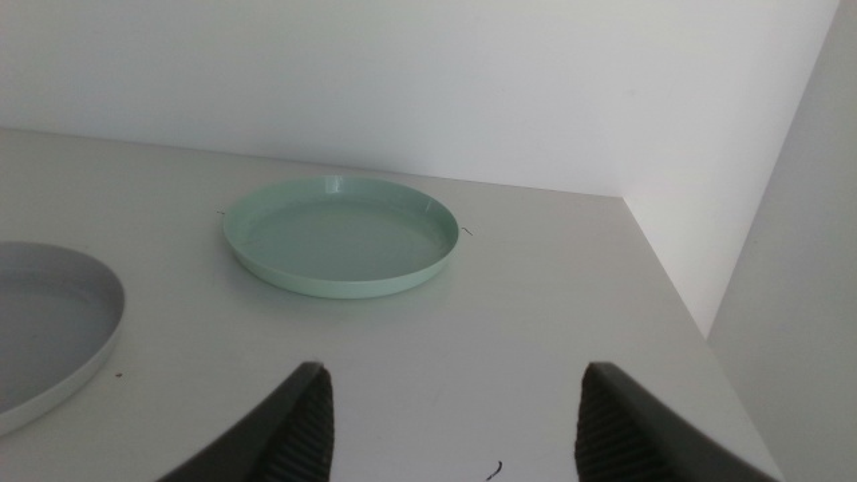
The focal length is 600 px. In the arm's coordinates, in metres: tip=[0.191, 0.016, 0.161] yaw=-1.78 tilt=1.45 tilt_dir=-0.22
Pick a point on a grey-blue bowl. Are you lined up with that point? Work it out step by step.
Grey-blue bowl: at (40, 328)
Where the gripper would land if lowered straight down: below the image
Offset right in the image ≈ -0.222 m
Offset up in the image ≈ 0.204 m
Image right, in the arm's axes = (cos(yaw), sin(yaw)) = (cos(-1.78), sin(-1.78)) = (-0.208, -0.978)
Image up, in the arm's axes = (-sin(yaw), cos(yaw)) = (0.978, -0.208)
Move = offset right · image right + offset up · image up = -0.222 · (-0.208, -0.978) + 0.204 · (0.978, -0.208) = (0.246, 0.175) m
Goal = tip + move = (0.191, 0.016) + (0.246, 0.175) = (0.437, 0.191) m
Length of the move = √(0.246² + 0.175²) = 0.302 m
Lined up (within 0.02 m)? 0.302 ≥ 0.02, so no
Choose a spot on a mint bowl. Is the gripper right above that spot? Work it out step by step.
Mint bowl: at (342, 234)
Where the gripper would land if lowered straight down: below the image
Offset right in the image ≈ -0.065 m
Offset up in the image ≈ 0.357 m
Image right, in the arm's axes = (cos(yaw), sin(yaw)) = (cos(-1.78), sin(-1.78)) = (-0.208, -0.978)
Image up, in the arm's axes = (-sin(yaw), cos(yaw)) = (0.978, -0.208)
Move = offset right · image right + offset up · image up = -0.065 · (-0.208, -0.978) + 0.357 · (0.978, -0.208) = (0.363, -0.011) m
Goal = tip + move = (0.191, 0.016) + (0.363, -0.011) = (0.554, 0.005) m
Length of the move = √(0.363² + (-0.011)²) = 0.363 m
Lined up (within 0.02 m)? 0.363 ≥ 0.02, so no
